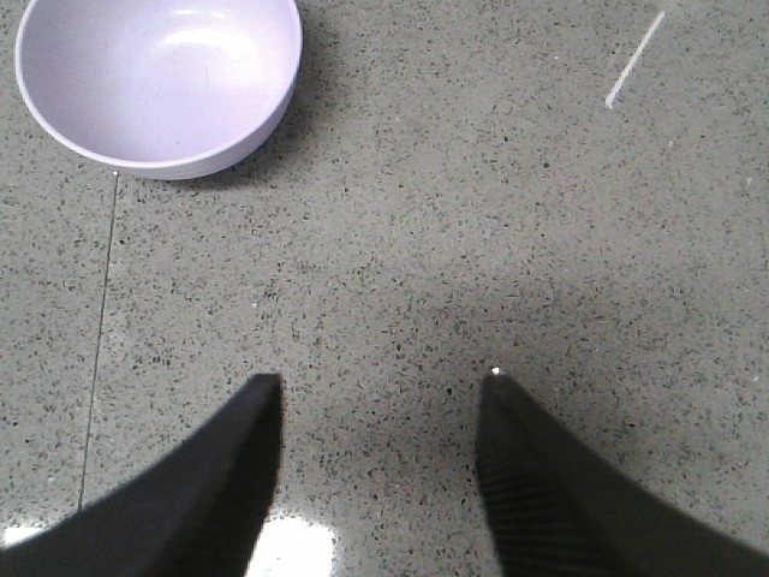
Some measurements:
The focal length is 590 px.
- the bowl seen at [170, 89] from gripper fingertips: 0.274 m
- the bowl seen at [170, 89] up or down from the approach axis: up
